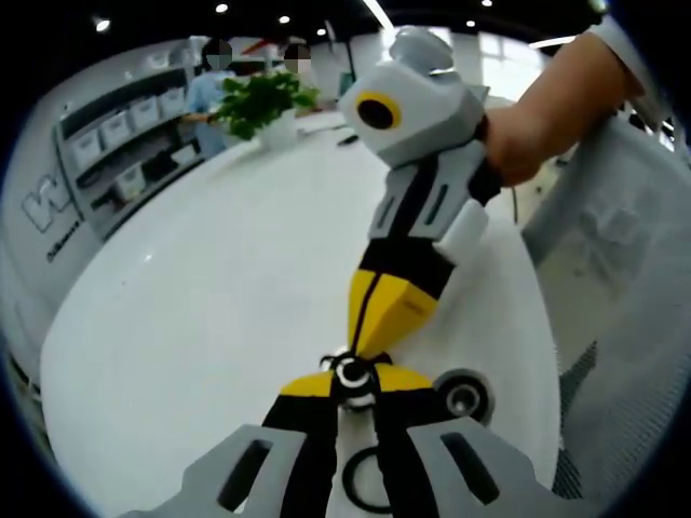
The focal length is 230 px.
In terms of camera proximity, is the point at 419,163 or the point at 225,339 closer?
the point at 419,163

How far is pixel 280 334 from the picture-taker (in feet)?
0.558

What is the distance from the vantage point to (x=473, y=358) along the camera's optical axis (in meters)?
0.132

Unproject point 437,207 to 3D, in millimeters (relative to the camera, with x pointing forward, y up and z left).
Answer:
(107, 29, -43)

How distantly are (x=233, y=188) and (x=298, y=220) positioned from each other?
11.31 inches

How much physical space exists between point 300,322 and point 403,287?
0.328 feet

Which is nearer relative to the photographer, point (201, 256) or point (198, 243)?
point (201, 256)

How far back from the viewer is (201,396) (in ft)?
0.428

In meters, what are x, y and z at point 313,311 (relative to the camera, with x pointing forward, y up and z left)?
(0.183, -0.037, 0.031)

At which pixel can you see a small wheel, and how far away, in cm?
(351,372), 12.4 cm

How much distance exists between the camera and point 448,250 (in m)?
0.100

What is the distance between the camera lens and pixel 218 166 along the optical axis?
2.383 ft

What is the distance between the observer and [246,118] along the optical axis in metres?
0.562

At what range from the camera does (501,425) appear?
0.304ft

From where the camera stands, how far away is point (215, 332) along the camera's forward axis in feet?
0.579

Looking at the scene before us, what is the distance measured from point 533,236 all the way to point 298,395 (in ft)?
0.923

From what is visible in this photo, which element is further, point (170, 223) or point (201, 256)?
point (170, 223)

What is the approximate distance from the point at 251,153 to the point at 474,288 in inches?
34.52
